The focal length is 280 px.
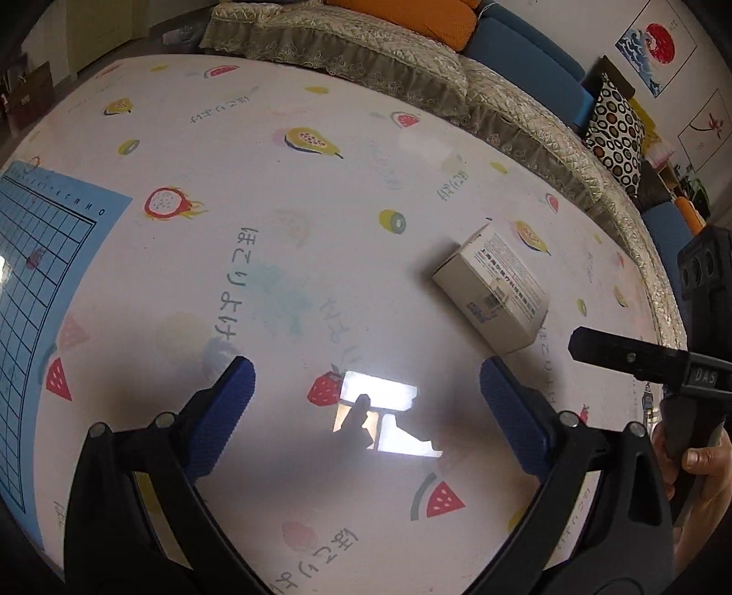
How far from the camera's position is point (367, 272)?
212 millimetres

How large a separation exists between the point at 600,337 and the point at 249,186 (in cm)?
27.0

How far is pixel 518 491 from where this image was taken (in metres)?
0.17

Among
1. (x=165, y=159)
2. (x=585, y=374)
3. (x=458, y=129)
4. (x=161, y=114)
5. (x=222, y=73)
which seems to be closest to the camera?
(x=165, y=159)

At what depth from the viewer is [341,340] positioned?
182mm

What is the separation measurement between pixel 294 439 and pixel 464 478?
126mm

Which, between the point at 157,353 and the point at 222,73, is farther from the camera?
the point at 222,73

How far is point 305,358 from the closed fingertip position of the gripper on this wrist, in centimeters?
5.6

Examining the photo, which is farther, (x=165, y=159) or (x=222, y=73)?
(x=222, y=73)

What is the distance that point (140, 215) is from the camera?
16.5 cm

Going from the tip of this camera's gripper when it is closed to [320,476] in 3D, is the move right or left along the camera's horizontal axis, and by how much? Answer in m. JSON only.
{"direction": "left", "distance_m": 0.028}

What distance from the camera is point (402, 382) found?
7.19 inches

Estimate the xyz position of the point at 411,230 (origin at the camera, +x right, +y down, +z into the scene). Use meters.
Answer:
(0.039, -0.049, 0.246)

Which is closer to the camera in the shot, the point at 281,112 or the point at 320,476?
the point at 320,476

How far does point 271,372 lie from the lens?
158mm

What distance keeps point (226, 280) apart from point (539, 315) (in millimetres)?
236

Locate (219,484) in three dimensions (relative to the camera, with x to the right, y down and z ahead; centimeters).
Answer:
(-8.6, 11.5, 11.6)

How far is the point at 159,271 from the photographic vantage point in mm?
156

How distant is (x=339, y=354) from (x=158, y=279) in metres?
0.14

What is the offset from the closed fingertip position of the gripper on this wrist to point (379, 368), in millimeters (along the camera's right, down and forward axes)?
(8, 20, 52)

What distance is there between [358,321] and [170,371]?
0.13 m

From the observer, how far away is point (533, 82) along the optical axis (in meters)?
1.04

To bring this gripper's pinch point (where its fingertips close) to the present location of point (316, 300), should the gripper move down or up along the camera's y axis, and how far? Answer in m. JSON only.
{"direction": "up", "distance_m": 0.025}

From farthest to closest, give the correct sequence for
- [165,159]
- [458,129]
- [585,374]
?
[458,129] > [585,374] > [165,159]

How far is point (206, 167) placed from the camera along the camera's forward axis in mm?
204

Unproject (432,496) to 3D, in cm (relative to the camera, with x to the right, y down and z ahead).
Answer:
(4.4, 14.5, 15.1)

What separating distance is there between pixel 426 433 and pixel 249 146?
287 mm
